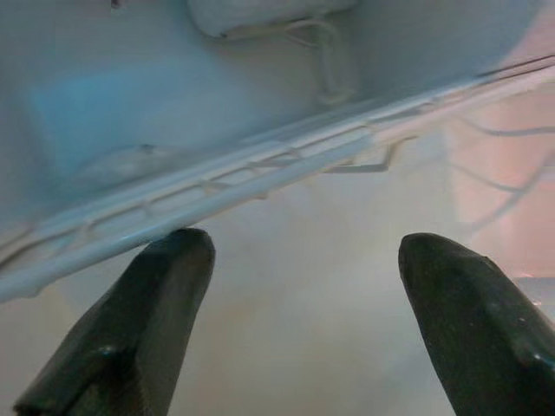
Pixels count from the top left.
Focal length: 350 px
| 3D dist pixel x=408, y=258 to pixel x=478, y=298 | 3.0 centimeters |
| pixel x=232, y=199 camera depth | 10.0 centimeters |
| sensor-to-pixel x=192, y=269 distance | 8.3 centimeters |
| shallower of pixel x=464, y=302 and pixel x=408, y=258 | pixel x=464, y=302 |
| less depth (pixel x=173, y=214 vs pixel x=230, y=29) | pixel x=173, y=214 |
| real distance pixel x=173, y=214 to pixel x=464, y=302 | 7.0 centimeters |
